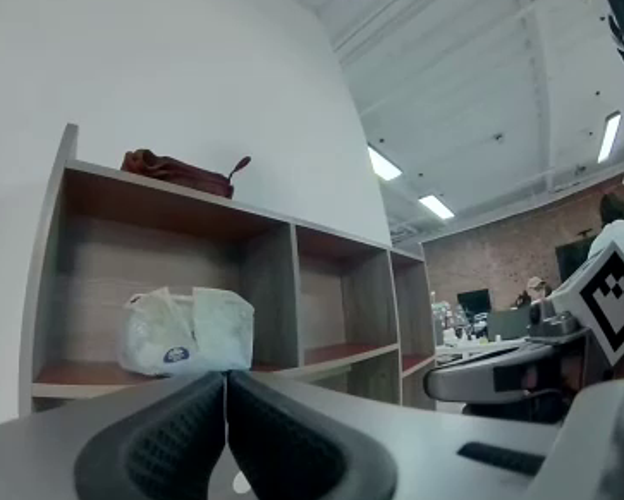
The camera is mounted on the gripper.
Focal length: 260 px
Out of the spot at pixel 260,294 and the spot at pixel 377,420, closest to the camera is the spot at pixel 377,420.
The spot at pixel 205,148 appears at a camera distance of 0.462 metres.
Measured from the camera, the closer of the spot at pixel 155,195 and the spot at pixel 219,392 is the spot at pixel 219,392.
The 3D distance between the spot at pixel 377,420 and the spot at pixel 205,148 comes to 0.516 metres.
